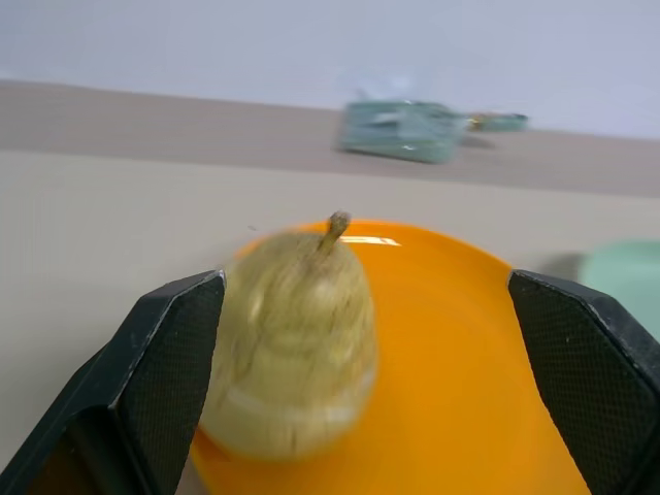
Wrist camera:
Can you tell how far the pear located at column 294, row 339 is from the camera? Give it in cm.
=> 12.1 cm.
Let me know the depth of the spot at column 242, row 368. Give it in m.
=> 0.124 m.
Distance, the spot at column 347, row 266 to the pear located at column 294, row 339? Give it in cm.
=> 2.8 cm.
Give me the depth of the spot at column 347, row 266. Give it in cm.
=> 13.0 cm.
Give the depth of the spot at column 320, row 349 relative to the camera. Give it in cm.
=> 12.3 cm.
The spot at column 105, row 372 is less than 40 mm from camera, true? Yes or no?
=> No.
